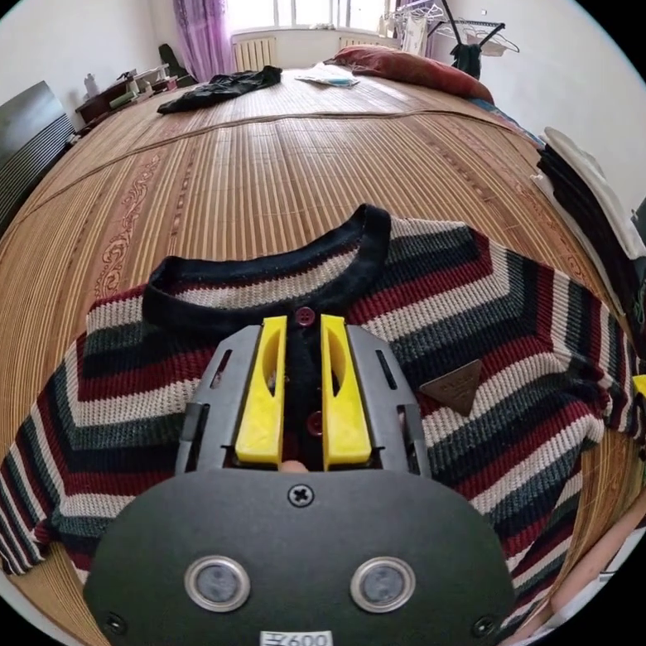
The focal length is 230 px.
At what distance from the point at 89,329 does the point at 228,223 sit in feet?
0.677

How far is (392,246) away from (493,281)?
0.129 metres

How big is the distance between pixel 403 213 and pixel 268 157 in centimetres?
23.5

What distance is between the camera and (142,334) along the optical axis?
0.179 meters

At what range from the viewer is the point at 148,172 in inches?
12.01

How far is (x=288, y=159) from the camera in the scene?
1.035 feet

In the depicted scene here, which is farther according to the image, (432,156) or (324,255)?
(432,156)

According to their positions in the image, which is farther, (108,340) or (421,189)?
(421,189)

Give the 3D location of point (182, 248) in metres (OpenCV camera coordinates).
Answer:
(-0.167, -0.090, 0.238)

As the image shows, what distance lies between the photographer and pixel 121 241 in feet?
0.789

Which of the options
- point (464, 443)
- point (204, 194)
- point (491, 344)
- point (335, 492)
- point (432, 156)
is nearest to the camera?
point (335, 492)

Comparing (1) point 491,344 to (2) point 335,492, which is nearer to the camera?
(2) point 335,492

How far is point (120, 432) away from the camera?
0.141 meters

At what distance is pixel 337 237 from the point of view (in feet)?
0.775

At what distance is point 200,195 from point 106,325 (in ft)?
0.716

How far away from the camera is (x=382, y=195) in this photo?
0.287 meters

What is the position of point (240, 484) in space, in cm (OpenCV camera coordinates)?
(-1.9, 4.0, 4.7)

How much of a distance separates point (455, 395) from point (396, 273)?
0.128 m

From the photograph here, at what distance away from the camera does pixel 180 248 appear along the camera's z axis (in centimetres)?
23.8

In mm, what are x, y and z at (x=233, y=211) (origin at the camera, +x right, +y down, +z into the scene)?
(-112, -144, 264)

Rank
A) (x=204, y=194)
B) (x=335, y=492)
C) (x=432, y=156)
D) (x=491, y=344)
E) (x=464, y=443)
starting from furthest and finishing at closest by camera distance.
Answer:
1. (x=432, y=156)
2. (x=204, y=194)
3. (x=491, y=344)
4. (x=464, y=443)
5. (x=335, y=492)

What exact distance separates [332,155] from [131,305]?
0.363 meters

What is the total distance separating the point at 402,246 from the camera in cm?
23.9
